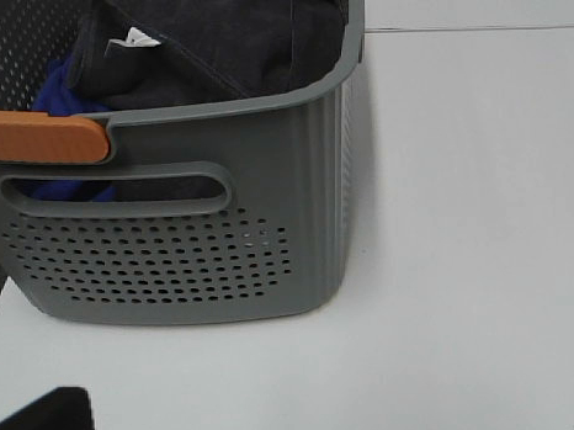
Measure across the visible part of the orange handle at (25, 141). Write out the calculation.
Actual size: about 2.6 cm
Edge pixels: (25, 163), (27, 111)
Size in pixels = sqrt((27 - 25)^2 + (163 - 111)^2) = 52 px
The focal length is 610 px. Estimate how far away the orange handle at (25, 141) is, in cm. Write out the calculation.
Distance = focal length * actual size / size in pixels = 610 * 2.6 / 52 = 30.5 cm
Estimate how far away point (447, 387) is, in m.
0.402
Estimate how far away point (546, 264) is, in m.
0.468
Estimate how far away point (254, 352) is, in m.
0.423
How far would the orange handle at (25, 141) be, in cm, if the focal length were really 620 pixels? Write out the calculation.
Distance = focal length * actual size / size in pixels = 620 * 2.6 / 52 = 31.0 cm
